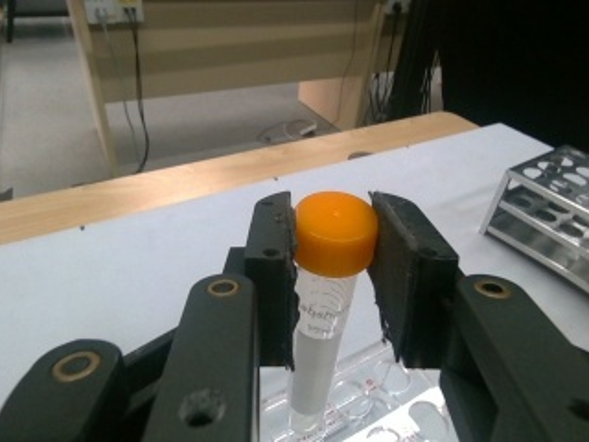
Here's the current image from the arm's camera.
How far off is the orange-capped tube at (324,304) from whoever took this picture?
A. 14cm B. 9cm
B
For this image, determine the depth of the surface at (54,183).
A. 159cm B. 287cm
A
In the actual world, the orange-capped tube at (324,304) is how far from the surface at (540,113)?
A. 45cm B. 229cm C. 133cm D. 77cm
C
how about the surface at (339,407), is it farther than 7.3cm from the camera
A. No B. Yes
B
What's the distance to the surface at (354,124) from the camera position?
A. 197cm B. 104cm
A
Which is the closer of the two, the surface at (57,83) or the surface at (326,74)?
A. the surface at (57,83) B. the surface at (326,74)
B
